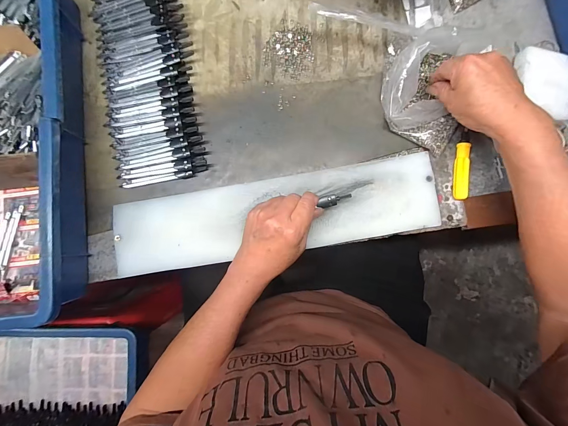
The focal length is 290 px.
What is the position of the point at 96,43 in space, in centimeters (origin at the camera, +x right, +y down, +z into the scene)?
(-25.8, -23.4, 40.1)

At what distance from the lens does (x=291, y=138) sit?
1.253ft

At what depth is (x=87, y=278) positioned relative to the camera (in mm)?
366

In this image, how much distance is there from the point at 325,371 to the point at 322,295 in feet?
0.542

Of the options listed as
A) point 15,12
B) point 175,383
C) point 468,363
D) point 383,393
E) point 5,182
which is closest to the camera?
point 383,393

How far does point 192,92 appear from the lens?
15.05 inches

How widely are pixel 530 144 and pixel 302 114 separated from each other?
0.242 metres

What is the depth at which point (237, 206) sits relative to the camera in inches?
14.42

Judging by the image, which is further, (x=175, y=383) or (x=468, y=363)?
(x=468, y=363)

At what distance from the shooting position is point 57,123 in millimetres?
322

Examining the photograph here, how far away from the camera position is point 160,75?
0.375 metres

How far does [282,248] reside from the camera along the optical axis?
30.6 centimetres

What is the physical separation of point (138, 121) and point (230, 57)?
0.148 meters

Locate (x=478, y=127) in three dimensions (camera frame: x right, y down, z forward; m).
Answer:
(0.201, -0.089, 0.301)

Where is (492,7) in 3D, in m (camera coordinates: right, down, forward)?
(0.273, -0.269, 0.381)

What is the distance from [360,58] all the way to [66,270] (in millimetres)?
435

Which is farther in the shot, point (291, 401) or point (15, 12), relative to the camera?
point (15, 12)

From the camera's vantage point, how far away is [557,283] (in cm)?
26.4

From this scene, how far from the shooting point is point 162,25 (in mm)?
370

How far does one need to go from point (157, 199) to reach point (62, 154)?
110mm

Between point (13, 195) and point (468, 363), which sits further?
point (468, 363)

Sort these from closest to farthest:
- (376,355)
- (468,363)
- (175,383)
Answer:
(376,355) → (175,383) → (468,363)

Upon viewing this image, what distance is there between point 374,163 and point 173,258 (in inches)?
10.83
